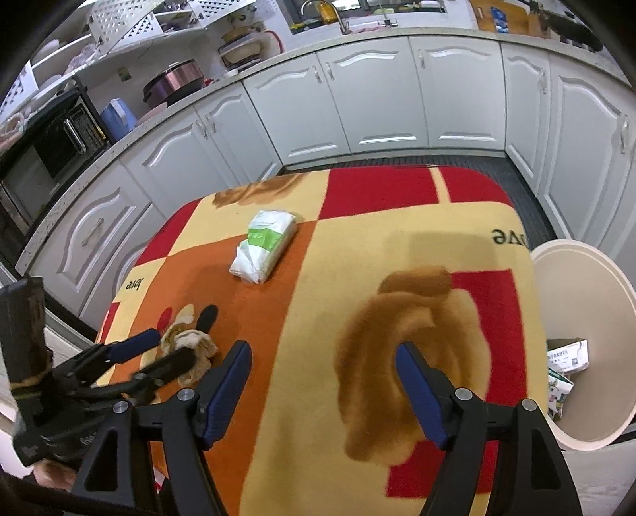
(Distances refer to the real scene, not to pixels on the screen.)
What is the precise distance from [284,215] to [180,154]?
2.737ft

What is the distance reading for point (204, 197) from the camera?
41.7 cm

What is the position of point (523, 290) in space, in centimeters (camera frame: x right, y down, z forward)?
(15.2, 0.7, 13.7)

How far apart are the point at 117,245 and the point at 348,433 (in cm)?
79.3

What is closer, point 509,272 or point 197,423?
point 197,423

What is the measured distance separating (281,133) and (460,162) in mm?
1035

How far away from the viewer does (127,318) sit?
28.1cm

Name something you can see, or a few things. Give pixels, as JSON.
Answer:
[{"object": "round bin", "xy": [588, 286]}]

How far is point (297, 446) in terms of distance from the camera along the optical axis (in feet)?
0.43

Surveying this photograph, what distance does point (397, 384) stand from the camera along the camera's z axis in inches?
5.39

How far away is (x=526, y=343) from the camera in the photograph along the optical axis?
11.7 centimetres

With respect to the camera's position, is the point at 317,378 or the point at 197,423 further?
the point at 317,378

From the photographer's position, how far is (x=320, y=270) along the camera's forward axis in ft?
0.69

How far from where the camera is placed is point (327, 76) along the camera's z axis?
907 mm

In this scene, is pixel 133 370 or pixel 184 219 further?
pixel 184 219

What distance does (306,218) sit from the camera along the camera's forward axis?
0.26m

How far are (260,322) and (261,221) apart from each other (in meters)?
0.11

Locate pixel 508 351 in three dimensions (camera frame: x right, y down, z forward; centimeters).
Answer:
(12.2, 4.5, 12.0)
